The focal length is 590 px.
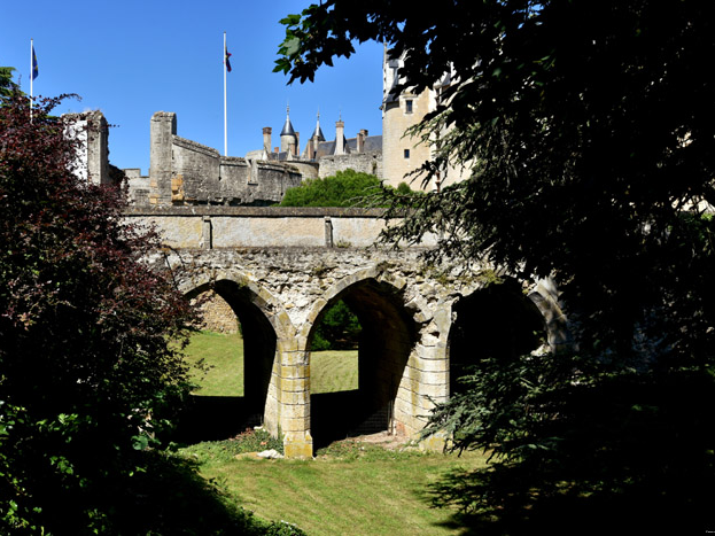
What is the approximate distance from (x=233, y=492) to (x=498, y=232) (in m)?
5.22

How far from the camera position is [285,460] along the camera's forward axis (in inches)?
402

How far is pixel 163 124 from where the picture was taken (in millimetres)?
24170

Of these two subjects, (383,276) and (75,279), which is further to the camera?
(383,276)

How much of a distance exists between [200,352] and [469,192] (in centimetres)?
1596

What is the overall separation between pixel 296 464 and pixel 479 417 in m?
4.80

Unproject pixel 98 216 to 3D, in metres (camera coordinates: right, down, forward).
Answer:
(-2.75, -0.55, 6.19)

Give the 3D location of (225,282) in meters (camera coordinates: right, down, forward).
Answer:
(-2.28, 0.26, 10.14)

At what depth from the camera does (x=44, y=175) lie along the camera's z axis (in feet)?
17.4

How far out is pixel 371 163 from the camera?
4598 cm

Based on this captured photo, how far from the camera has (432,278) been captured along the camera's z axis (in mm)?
11194

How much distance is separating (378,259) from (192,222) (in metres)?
3.39

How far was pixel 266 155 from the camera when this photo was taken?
2543 inches

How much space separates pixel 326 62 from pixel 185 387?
429cm

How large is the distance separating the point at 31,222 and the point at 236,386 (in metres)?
12.9

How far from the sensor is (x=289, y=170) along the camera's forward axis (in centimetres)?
3382

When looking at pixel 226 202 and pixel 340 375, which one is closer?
pixel 340 375

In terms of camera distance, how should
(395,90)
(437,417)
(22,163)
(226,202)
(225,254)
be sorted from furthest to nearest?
(226,202), (225,254), (437,417), (22,163), (395,90)

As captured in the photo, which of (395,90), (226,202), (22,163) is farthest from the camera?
(226,202)

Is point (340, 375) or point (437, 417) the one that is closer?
point (437, 417)

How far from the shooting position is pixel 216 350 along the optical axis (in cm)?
2138

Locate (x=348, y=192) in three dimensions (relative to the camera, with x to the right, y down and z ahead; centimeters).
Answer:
(-54, -442, 3440)

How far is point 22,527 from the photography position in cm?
408
